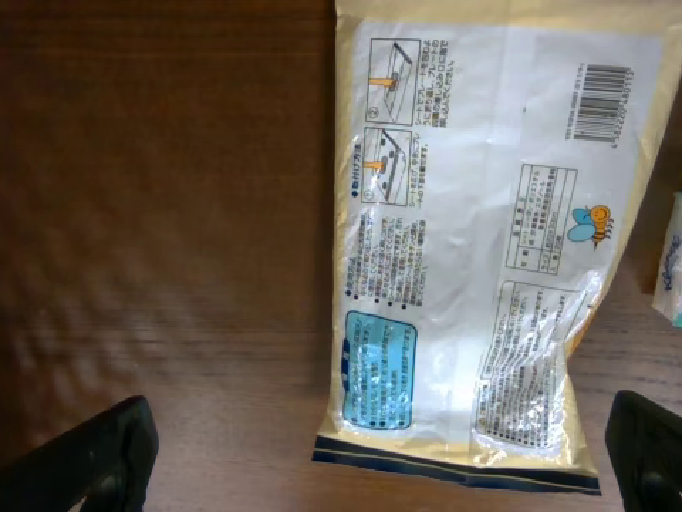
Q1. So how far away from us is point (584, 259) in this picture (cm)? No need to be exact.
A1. 17 centimetres.

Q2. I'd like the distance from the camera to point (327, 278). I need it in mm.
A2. 233 millimetres.

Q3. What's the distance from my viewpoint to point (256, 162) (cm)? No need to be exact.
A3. 22 centimetres.

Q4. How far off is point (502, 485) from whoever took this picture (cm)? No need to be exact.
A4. 21 centimetres.

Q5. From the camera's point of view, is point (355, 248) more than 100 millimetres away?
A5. Yes.

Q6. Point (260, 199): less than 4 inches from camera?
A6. No.

